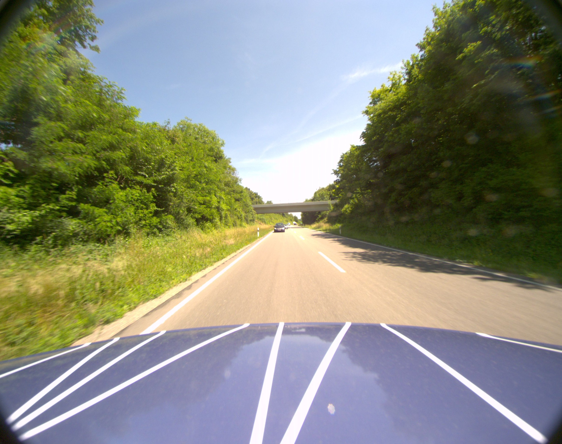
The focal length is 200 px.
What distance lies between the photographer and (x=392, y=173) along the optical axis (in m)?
17.5

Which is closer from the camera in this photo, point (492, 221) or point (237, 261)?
point (237, 261)

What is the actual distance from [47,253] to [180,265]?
3651 mm

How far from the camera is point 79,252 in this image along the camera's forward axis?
645 cm

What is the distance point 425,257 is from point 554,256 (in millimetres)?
3836

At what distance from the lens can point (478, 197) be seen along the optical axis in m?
11.2

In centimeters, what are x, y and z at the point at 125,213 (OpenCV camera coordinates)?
(-766, -53, 967)

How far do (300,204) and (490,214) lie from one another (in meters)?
46.5

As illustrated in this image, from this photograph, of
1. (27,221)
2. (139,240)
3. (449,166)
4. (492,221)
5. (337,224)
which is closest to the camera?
(27,221)

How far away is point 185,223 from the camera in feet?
48.5

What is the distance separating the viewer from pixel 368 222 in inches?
1015

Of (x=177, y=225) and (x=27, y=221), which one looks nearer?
(x=27, y=221)

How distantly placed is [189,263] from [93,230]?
3.54 metres

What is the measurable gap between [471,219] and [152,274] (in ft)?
51.6

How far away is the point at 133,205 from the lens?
32.6ft

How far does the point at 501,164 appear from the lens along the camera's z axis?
10.4 m

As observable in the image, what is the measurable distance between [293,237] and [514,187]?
1594cm

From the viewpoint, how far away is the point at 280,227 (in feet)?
105

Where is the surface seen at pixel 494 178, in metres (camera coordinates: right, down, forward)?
(10.39, -2.21, 9.65)

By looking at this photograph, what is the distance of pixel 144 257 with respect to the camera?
674cm

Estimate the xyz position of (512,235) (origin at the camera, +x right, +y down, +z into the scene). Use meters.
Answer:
(10.47, 0.53, 8.98)

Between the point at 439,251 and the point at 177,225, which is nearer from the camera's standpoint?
the point at 439,251

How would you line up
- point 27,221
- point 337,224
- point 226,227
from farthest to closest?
point 337,224, point 226,227, point 27,221
